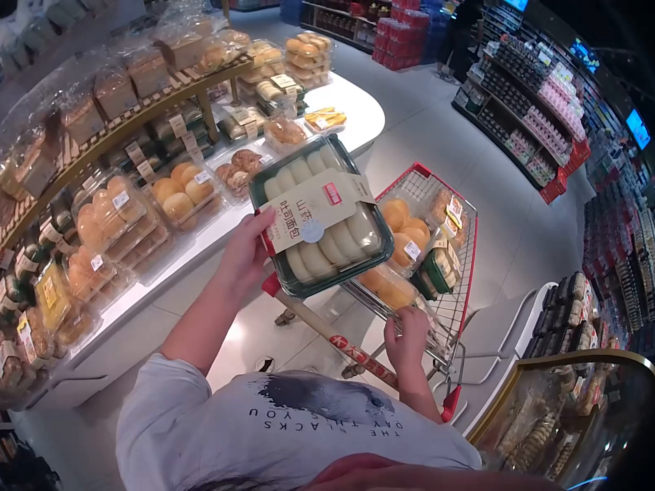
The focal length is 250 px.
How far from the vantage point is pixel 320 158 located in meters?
0.337

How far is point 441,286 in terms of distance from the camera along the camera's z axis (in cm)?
76.9

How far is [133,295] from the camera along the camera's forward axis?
0.646 m

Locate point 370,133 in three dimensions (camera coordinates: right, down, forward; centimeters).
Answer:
(20.6, -51.0, 106.5)

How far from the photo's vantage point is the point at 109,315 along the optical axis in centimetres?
59.7

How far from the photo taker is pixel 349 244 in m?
0.313

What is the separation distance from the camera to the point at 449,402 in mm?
429

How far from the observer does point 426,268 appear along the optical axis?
778 millimetres

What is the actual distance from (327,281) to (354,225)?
0.084 m

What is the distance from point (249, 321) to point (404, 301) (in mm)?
942

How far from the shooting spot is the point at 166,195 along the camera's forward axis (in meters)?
0.665

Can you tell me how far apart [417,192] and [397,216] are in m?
0.458

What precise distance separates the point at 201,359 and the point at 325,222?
0.873ft

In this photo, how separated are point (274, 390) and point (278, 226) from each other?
212 mm

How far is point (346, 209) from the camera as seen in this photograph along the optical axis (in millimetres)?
293

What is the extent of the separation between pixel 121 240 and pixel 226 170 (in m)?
0.440

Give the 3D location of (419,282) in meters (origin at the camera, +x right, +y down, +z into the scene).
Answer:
(0.323, 0.129, 0.835)

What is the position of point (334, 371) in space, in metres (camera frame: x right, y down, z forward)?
(0.054, 0.688, 1.254)
